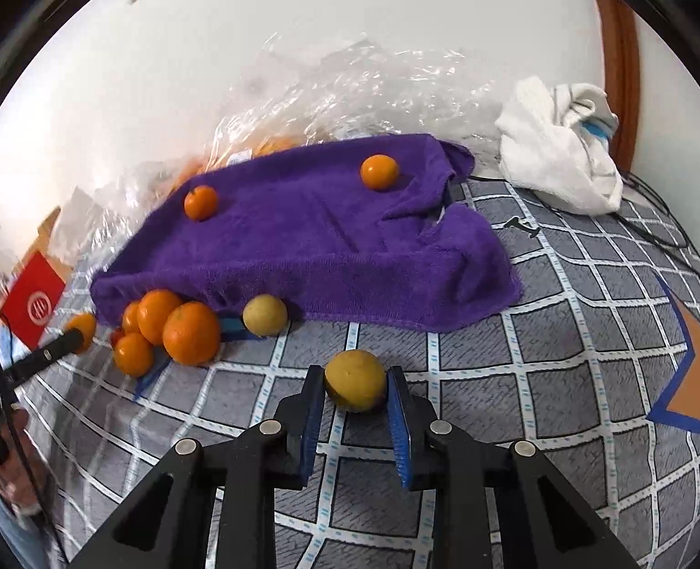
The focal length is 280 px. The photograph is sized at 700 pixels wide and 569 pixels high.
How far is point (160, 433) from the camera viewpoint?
0.121 metres

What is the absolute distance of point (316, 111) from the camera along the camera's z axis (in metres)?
0.356

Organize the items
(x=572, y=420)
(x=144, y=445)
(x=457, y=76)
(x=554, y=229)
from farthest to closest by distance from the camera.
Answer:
1. (x=457, y=76)
2. (x=554, y=229)
3. (x=144, y=445)
4. (x=572, y=420)

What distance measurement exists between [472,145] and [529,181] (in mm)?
136

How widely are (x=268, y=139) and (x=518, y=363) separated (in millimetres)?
417

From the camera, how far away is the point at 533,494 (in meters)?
0.043

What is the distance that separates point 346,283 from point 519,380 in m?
0.099

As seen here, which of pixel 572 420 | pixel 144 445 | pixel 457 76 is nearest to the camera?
pixel 572 420

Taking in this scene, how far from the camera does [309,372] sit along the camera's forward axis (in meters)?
0.112

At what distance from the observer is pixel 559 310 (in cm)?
12.3

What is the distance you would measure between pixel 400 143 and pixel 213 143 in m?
0.316

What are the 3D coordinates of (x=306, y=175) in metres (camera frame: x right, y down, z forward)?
(-0.050, -0.125, 0.302)

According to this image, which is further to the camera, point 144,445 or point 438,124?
point 438,124

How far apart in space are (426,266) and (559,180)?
6.25 inches

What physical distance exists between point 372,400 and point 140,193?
18.50 inches

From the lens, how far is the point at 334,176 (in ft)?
0.944

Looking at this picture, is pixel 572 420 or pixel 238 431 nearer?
pixel 572 420

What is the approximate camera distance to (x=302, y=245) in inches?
8.32

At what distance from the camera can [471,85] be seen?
0.279m

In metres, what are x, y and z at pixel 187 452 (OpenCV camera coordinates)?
(-0.047, 0.047, 0.060)

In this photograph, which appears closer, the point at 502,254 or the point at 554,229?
the point at 502,254

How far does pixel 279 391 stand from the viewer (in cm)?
13.4

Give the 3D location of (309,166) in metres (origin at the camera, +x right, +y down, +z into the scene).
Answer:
(-0.046, -0.135, 0.299)
